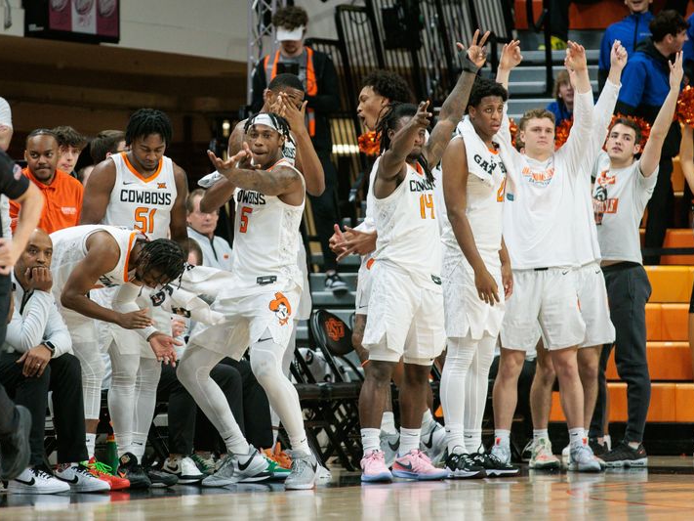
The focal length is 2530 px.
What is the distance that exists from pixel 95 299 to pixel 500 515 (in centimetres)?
458

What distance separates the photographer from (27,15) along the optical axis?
1058 inches

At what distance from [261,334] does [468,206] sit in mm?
1999

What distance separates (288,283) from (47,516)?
3.16 meters

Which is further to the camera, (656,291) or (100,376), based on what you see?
(656,291)

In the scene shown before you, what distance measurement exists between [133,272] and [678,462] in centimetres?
519

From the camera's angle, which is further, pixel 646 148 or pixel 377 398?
pixel 646 148

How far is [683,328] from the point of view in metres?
20.5

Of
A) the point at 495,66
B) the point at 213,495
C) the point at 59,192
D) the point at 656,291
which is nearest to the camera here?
the point at 213,495

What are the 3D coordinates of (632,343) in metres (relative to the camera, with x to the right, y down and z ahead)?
(1.93, 0.56, 17.16)

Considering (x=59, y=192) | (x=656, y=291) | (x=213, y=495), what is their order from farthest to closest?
(x=656, y=291)
(x=59, y=192)
(x=213, y=495)

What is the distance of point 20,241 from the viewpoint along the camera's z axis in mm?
10525

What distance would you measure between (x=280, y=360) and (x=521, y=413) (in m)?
5.42

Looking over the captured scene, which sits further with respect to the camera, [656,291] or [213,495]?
[656,291]

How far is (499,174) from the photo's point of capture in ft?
48.6

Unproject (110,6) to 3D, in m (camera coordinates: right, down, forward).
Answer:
(-2.62, -2.82, 28.11)

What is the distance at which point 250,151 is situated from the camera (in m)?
13.6

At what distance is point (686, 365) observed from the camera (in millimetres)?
20060

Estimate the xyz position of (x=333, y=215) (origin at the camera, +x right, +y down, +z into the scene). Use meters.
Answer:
(-0.11, -0.37, 20.61)

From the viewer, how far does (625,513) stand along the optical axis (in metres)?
10.8

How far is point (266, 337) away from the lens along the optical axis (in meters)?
13.3

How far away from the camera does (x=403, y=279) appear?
1394 centimetres

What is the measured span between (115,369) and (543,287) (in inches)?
116
